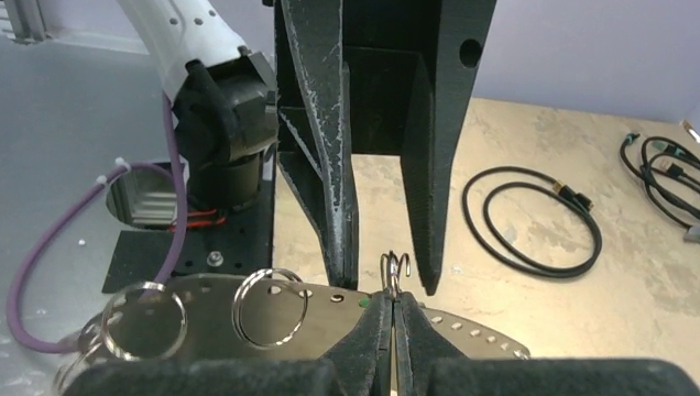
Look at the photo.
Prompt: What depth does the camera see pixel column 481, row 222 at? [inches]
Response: 20.8 inches.

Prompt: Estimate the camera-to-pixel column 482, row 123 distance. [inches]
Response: 26.9 inches.

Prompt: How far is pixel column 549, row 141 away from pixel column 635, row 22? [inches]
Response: 9.3 inches.

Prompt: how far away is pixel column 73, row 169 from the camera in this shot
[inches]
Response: 19.1 inches.

